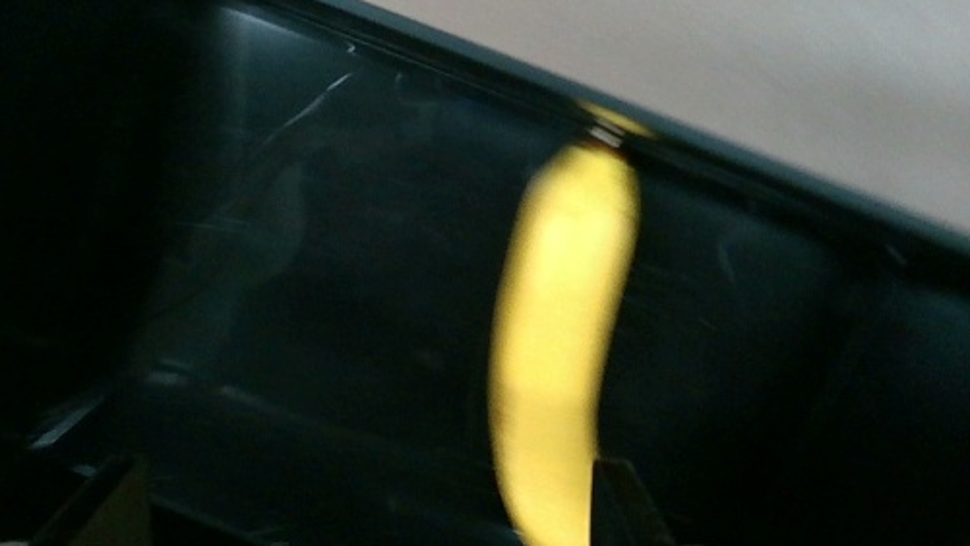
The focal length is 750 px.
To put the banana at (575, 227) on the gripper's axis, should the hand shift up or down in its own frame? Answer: Shift up.
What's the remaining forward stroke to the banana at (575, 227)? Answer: 0.089 m or so.
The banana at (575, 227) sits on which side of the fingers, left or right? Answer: My answer: right.
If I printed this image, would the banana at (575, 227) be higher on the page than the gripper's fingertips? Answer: Yes.
